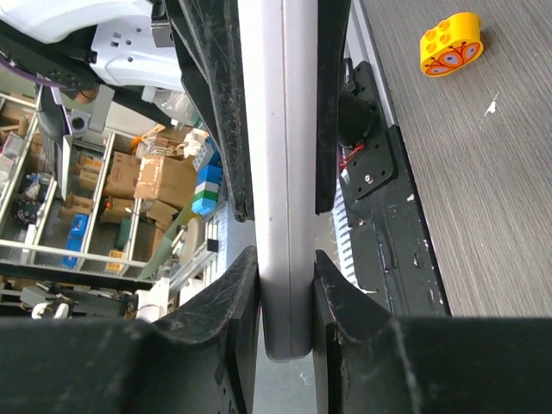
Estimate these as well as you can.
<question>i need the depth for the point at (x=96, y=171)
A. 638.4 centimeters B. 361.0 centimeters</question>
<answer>B.</answer>
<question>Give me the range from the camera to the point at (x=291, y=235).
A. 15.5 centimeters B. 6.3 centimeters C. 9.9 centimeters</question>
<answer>C.</answer>
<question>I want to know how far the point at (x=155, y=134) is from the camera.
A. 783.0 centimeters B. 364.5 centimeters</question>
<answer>B.</answer>
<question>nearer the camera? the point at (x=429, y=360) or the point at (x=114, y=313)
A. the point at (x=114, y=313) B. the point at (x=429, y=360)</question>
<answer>B.</answer>
